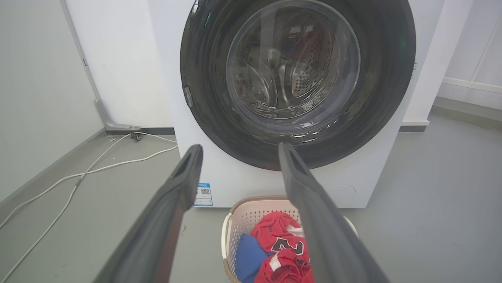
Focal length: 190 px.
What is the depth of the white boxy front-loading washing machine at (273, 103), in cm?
47.5
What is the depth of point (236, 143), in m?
0.502
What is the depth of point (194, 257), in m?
0.565
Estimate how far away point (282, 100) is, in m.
0.522
